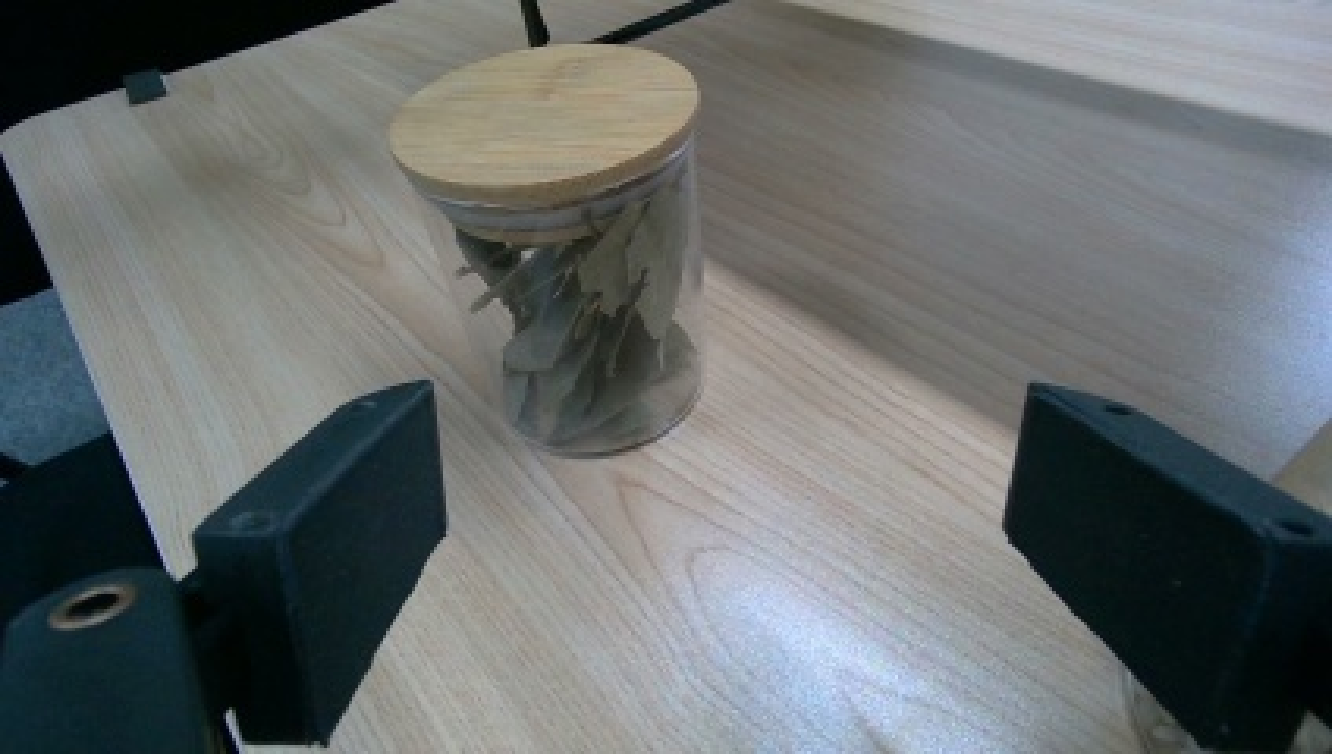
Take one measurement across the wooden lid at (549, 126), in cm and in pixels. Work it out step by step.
Physical size ≈ 6.2 cm
Edges: (395, 152), (695, 102)
Size in pixels = sqrt((695 - 395)^2 + (152 - 102)^2) = 304 px
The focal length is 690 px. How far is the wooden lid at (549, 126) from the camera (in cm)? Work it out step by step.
Depth = focal length * physical size / size in pixels = 690 * 6.2 / 304 = 14.1 cm
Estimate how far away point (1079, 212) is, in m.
0.246
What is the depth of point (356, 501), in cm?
7.2
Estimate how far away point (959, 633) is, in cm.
14.5
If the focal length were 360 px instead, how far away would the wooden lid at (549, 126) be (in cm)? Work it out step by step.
Depth = focal length * physical size / size in pixels = 360 * 6.2 / 304 = 7.3 cm
